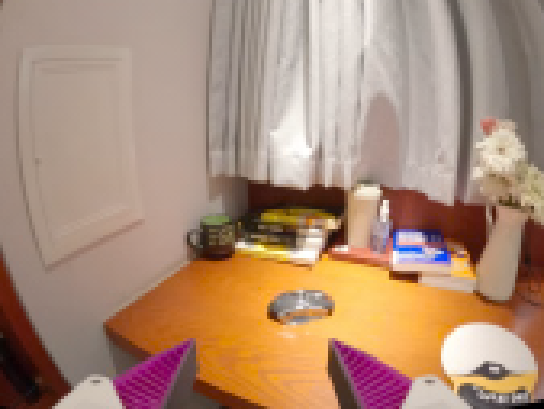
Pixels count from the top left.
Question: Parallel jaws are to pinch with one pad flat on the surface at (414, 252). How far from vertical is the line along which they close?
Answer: roughly 7°

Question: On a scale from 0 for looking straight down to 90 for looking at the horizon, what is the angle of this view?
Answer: roughly 74°

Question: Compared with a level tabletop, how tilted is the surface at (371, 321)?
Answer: roughly 0°

